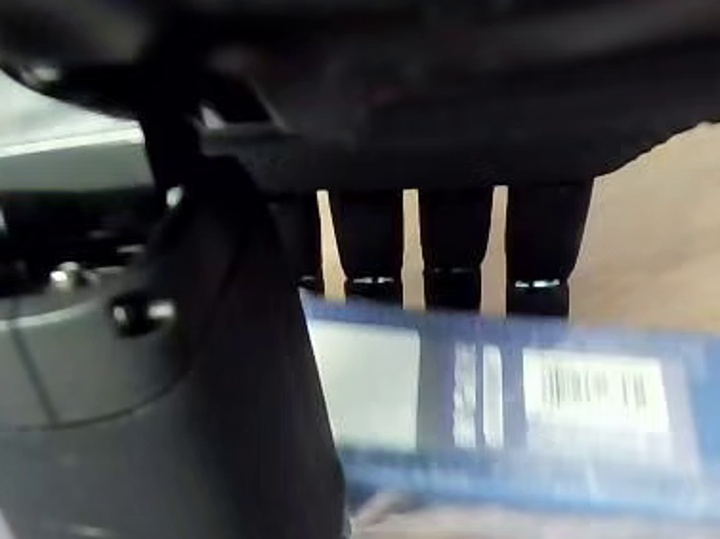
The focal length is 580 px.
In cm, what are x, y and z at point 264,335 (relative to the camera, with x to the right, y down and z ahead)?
(-1.0, 0.7, 5.8)

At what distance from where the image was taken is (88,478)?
0.050 m

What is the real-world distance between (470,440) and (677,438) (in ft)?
0.115

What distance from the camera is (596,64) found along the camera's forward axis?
0.054 m

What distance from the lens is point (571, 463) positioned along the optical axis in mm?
90

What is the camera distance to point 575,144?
68mm

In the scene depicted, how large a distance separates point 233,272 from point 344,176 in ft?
0.125

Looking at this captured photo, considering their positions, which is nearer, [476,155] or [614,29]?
[614,29]

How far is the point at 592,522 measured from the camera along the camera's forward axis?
9.5cm

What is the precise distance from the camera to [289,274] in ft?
0.219

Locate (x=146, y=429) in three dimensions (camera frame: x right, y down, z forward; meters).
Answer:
(-0.018, 0.013, 0.048)

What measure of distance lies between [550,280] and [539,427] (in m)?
0.046

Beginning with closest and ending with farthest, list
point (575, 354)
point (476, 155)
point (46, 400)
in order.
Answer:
point (46, 400) < point (476, 155) < point (575, 354)

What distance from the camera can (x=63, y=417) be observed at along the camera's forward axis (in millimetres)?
47

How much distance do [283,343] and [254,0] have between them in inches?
1.25

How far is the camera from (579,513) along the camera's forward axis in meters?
0.090

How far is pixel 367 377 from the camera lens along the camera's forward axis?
0.324ft

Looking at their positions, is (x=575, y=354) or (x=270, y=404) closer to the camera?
(x=270, y=404)

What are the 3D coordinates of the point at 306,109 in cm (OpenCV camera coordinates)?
(-0.5, -1.5, 5.7)

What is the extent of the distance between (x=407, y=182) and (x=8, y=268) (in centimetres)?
5.6

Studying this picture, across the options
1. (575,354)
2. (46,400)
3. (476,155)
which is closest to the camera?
(46,400)
